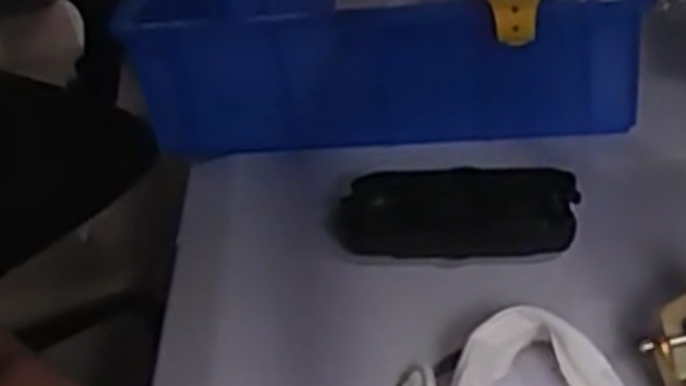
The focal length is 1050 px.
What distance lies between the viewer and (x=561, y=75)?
1.858 ft

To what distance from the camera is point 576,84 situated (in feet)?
1.863

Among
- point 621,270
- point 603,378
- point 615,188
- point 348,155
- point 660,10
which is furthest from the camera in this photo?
point 660,10

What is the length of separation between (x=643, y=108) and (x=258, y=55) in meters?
0.219

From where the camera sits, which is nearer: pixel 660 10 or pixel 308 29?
pixel 308 29

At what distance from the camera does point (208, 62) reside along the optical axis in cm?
59.4

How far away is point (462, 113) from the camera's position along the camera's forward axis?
0.585 meters

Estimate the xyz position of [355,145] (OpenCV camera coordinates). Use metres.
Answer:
(0.008, -0.027, 0.606)

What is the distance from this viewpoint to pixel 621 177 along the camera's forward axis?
21.60 inches

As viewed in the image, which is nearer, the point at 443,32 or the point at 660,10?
the point at 443,32

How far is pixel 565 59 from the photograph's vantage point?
560 millimetres

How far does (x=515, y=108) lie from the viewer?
22.86 inches

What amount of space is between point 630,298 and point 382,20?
0.200 metres

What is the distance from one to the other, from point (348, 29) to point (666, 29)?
0.245 metres

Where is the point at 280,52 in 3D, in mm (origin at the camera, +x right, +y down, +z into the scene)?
(-33, -76, 578)

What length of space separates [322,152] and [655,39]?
23.5 cm

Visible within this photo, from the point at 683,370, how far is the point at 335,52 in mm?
278

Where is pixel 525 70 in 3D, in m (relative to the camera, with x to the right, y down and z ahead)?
(0.099, -0.067, 0.568)

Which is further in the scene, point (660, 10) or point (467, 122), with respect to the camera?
point (660, 10)

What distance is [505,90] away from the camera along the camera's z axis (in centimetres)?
57.6

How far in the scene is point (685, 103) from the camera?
600 mm

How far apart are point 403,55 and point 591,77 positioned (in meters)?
0.103

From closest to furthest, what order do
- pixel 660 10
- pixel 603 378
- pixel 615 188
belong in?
pixel 603 378
pixel 615 188
pixel 660 10
